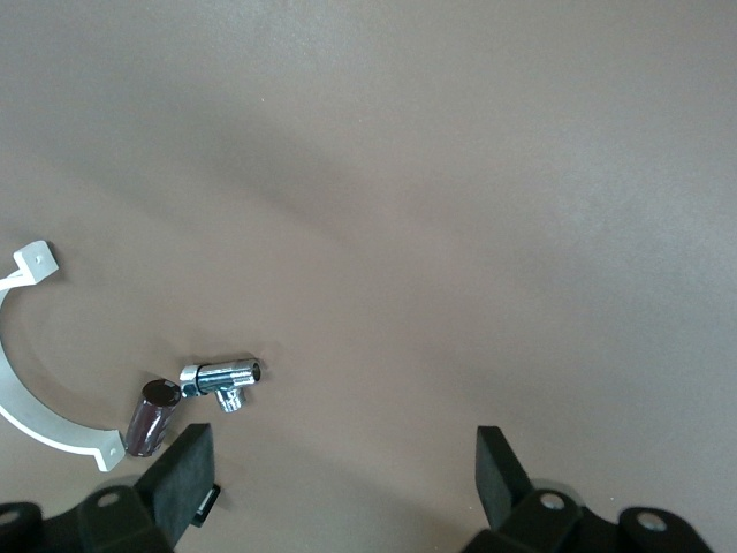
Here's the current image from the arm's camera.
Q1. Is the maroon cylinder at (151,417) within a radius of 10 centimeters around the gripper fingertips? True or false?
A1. false

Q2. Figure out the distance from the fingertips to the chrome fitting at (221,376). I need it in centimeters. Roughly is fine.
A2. approx. 20 centimeters

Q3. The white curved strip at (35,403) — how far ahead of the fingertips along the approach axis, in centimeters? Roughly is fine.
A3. approx. 22 centimeters

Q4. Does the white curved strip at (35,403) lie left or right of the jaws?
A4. left

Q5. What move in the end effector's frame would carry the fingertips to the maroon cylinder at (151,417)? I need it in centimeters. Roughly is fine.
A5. left 16 centimeters; down 6 centimeters; forward 18 centimeters

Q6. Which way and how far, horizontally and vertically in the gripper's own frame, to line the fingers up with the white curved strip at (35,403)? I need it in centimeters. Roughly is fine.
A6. left 29 centimeters; down 6 centimeters

